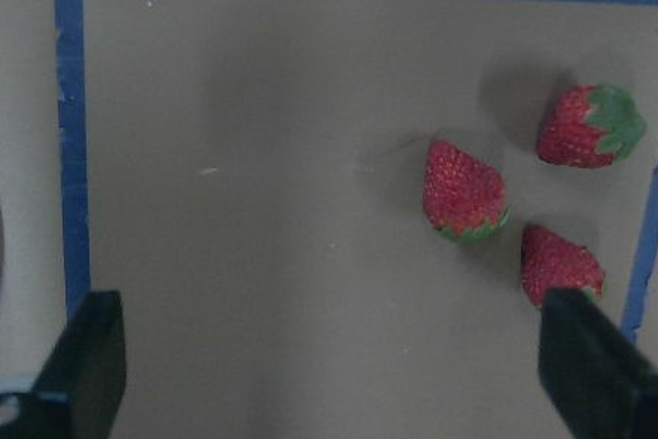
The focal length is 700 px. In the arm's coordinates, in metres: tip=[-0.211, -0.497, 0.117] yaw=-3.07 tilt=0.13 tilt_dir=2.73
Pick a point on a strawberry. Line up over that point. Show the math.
Strawberry: pixel (593, 128)
Going straight down, the gripper lands at: (280, 163)
Offset right in the image ~ 0.109 m
Offset up in the image ~ 0.016 m
Image right, in the arm's axes = (cos(yaw), sin(yaw)) = (cos(-3.07), sin(-3.07)) = (-0.997, -0.072)
Image up, in the arm's axes = (-sin(yaw), cos(yaw)) = (0.072, -0.997)
Move = offset right * image right + offset up * image up = 0.109 * (-0.997, -0.072) + 0.016 * (0.072, -0.997) = (-0.108, -0.024) m
Target = tip + move = (-0.211, -0.497) + (-0.108, -0.024) = (-0.319, -0.521) m
Distance to move = sqrt((-0.108)**2 + (-0.024)**2) = 0.111 m
Lined up already (within 0.02 m)? 0.111 >= 0.02, so no
